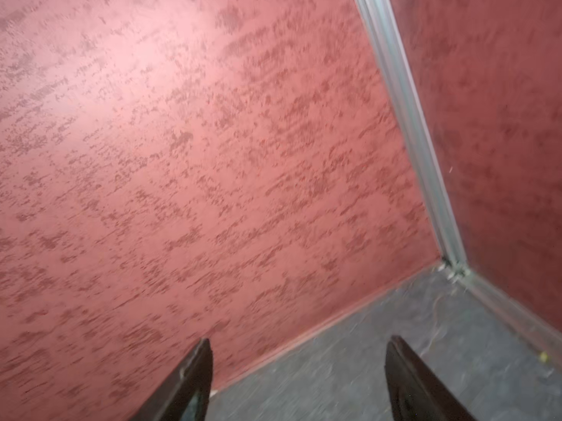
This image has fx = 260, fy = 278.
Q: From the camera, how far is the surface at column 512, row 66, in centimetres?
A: 25.1 centimetres
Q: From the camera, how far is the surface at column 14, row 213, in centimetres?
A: 44.4 centimetres
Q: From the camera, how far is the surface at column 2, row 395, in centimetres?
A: 56.6 centimetres
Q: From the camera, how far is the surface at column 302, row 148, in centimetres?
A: 46.3 centimetres
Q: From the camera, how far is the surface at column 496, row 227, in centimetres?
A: 39.9 centimetres
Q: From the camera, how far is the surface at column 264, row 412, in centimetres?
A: 49.6 centimetres
